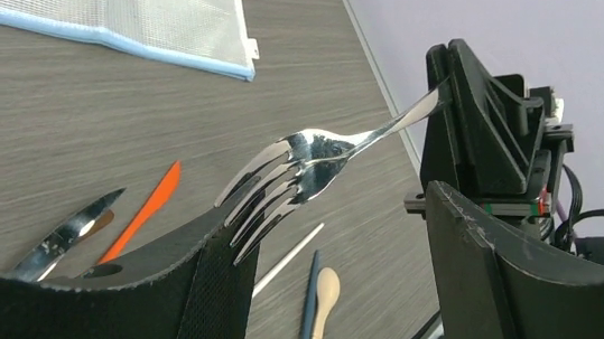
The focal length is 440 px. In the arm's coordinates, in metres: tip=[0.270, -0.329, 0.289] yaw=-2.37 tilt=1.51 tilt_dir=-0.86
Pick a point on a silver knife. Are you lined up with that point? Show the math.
Silver knife: at (40, 261)
Going straight down, the gripper lands at: (80, 321)
Error right in the picture: about -0.039 m
Error up in the picture: about 0.031 m
Picture right, in the arm's axes = (cos(yaw), sin(yaw)) = (cos(-2.37), sin(-2.37)) = (-0.717, -0.697)
Picture up, in the arm's axes = (-sin(yaw), cos(yaw)) = (0.697, -0.717)
Move = error right * picture right + error up * picture up = -0.039 * (-0.717, -0.697) + 0.031 * (0.697, -0.717) = (0.050, 0.005) m
Target = tip + move = (0.270, -0.329) + (0.050, 0.005) = (0.320, -0.324) m
Distance to move = sqrt(0.050^2 + 0.005^2) = 0.050 m
Lined up (within 0.02 m)? 0.050 >= 0.02, so no
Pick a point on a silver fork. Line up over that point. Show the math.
Silver fork: at (315, 152)
Going straight down, the gripper lands at: (80, 321)
Error right in the picture: about -0.019 m (measured in the arm's xy plane; from this camera angle, the point appears right of the landing spot)
Error up in the picture: about 0.006 m
Picture right, in the arm's axes = (cos(yaw), sin(yaw)) = (cos(-2.37), sin(-2.37)) = (-0.717, -0.697)
Picture up, in the arm's axes = (-sin(yaw), cos(yaw)) = (0.697, -0.717)
Move = error right * picture right + error up * picture up = -0.019 * (-0.717, -0.697) + 0.006 * (0.697, -0.717) = (0.018, 0.009) m
Target = tip + move = (0.270, -0.329) + (0.018, 0.009) = (0.288, -0.320) m
Distance to move = sqrt(0.018^2 + 0.009^2) = 0.02012 m
Lined up to begin with (within 0.02 m)? 0.02012 >= 0.02, so no
